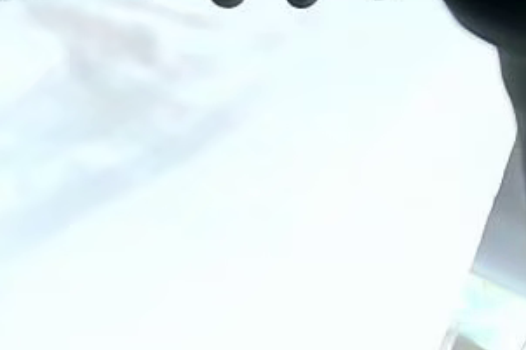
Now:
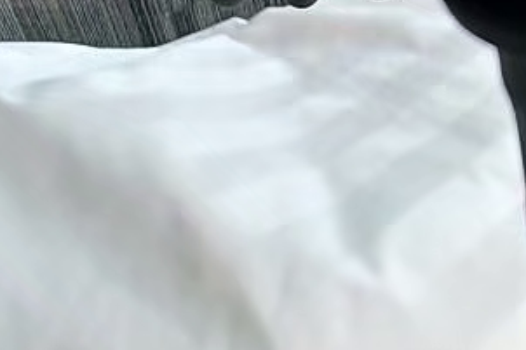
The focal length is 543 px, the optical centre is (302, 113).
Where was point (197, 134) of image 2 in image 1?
out of view
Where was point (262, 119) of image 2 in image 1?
[14, 118]
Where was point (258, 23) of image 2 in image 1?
[32, 10]
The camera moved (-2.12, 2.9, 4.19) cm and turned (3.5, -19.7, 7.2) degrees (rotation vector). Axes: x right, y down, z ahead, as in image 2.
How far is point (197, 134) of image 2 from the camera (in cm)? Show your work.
Same point in image 1: out of view, so can't triangulate
Depth ~ 23.4 cm
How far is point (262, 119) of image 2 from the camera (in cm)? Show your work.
Same point in image 1: (14, 118)
Lens distortion: small
Corrected for the turn = (14, 118) rotated by (-3.5, 19.7, -7.2) degrees = (227, 171)
Parallax in y = 171 - 119 = 52 px
Pixels from centre = 171 - 113 = 58 px
Depth = (focal length * move down - pixels from centre * move ahead) / parallax = (543 * 2.9 - 58 * 4.19) / 52 = (1574.7 - 243.02) / 52 = 1331.68 / 52 = 25.6 cm
